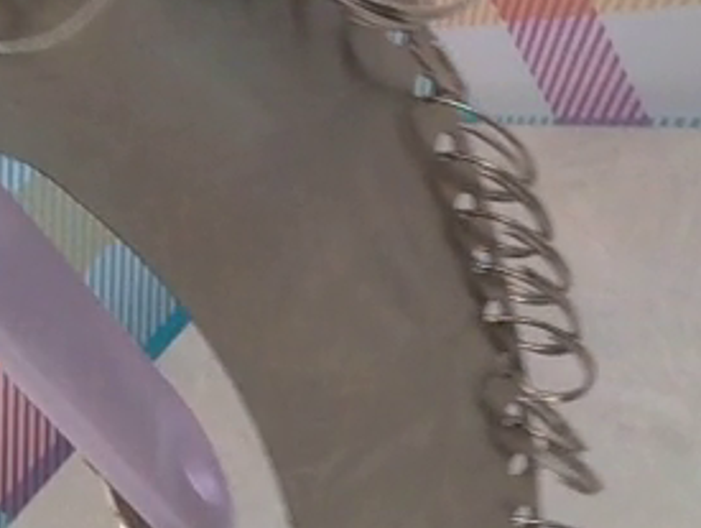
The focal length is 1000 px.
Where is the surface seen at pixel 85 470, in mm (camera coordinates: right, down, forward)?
(-199, 155, 756)

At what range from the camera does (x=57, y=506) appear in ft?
2.432

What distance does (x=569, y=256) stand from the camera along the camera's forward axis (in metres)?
0.617

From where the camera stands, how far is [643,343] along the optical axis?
0.529m

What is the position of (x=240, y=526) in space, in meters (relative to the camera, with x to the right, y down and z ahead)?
(-0.066, 0.158, 0.605)

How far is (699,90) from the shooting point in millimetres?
639

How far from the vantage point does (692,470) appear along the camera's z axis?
1.495 ft

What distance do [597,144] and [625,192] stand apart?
6.9 cm

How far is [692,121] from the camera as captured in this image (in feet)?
2.185

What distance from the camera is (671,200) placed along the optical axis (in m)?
0.601

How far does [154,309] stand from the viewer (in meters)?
0.885

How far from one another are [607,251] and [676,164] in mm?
77

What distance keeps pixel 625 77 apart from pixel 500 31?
0.103 meters
